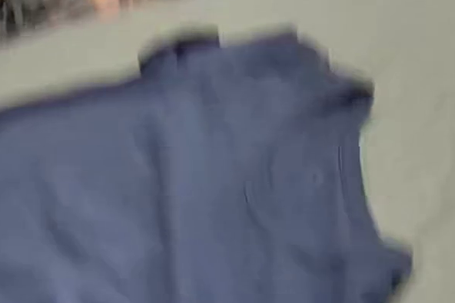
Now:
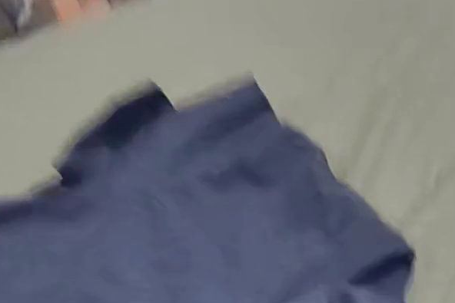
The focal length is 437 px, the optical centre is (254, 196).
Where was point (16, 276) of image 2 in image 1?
[81, 152]
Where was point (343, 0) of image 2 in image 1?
out of view
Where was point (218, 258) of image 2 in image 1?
[242, 132]
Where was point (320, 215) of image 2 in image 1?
[320, 106]
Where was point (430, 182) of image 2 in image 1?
[408, 94]
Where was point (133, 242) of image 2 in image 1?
[178, 126]
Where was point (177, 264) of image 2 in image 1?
[211, 136]
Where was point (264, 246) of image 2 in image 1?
[277, 124]
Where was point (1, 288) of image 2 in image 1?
[67, 160]
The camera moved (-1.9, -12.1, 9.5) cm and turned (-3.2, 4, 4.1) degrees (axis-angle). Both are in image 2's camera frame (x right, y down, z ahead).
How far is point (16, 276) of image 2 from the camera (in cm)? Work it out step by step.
Same point in image 1: (81, 152)
Lens distortion: too large to triangulate
Depth ~ 32.2 cm
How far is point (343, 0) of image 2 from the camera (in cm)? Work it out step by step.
Same point in image 1: out of view, so can't triangulate
Depth ~ 60.2 cm
